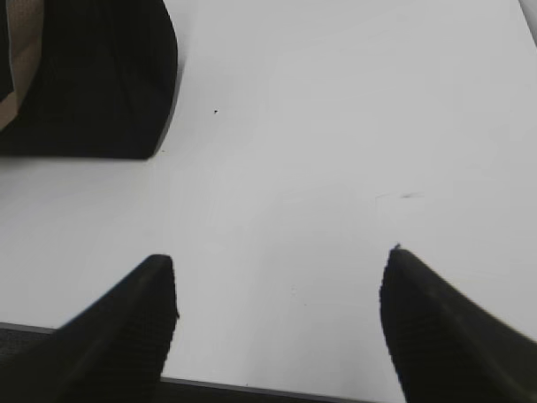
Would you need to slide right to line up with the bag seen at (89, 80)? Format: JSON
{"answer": false}
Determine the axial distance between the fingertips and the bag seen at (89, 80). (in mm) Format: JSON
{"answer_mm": 274}
